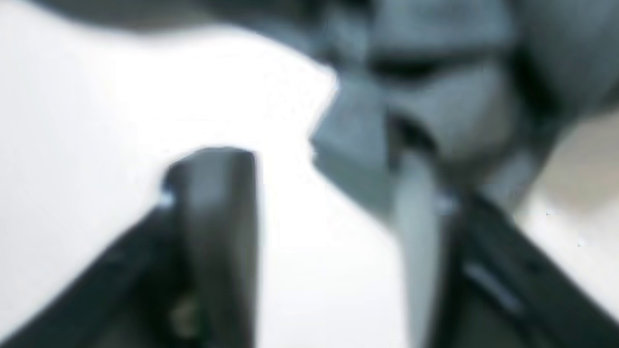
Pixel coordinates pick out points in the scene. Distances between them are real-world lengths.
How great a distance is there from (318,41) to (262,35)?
22 millimetres

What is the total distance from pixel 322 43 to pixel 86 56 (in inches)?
3.45

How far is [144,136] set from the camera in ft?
0.648

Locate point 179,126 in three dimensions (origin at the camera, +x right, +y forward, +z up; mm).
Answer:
(-47, 198, 17)

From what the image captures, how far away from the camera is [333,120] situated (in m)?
0.172

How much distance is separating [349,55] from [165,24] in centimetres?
7.1

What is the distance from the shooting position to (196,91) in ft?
0.661

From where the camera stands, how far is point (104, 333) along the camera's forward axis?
0.222 ft

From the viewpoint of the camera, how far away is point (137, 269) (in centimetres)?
7.9

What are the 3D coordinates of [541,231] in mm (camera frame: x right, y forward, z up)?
(79, 179, -20)

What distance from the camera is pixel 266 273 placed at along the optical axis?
181mm

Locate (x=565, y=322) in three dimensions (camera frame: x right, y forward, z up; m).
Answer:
(0.032, 0.065, -0.019)

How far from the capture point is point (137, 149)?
0.196m

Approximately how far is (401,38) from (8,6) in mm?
153

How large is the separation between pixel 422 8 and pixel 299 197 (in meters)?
0.072

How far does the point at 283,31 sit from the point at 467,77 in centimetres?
7.8

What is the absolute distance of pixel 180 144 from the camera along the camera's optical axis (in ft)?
0.643

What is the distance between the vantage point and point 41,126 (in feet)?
0.657
